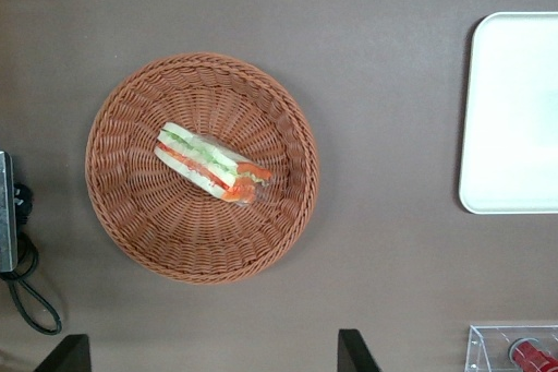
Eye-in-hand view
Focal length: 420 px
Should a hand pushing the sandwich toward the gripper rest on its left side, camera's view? yes
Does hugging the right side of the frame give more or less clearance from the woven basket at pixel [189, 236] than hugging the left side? more
